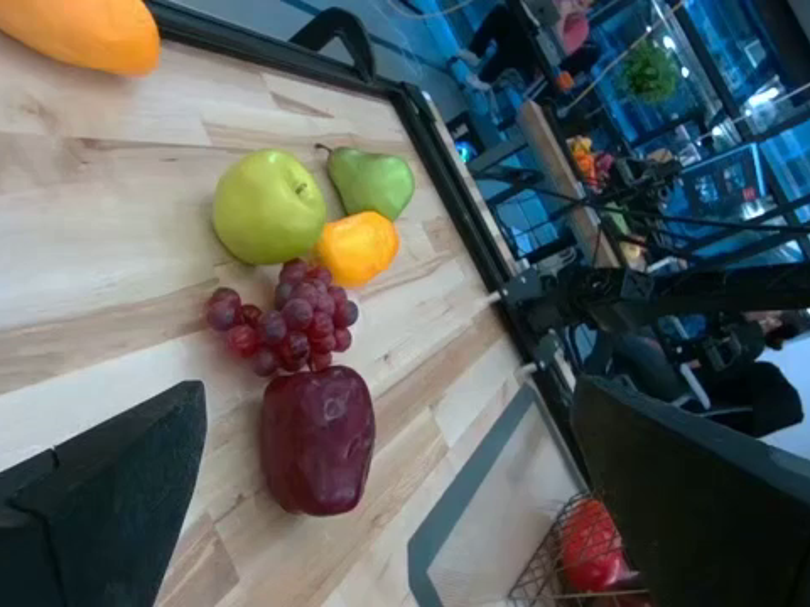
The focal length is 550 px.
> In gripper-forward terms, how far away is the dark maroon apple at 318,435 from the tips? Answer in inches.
6.2 in
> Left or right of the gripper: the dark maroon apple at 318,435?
left
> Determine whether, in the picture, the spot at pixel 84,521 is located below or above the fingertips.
below
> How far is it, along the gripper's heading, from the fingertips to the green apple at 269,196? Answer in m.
0.259 m
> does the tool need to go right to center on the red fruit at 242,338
no
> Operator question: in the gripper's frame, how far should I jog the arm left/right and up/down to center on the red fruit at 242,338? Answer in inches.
left: 2.7 in / down: 2.8 in
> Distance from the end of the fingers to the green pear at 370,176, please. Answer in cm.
41.9 cm
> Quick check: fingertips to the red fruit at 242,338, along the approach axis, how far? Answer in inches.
8.0 in
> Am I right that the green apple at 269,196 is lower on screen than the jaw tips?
no
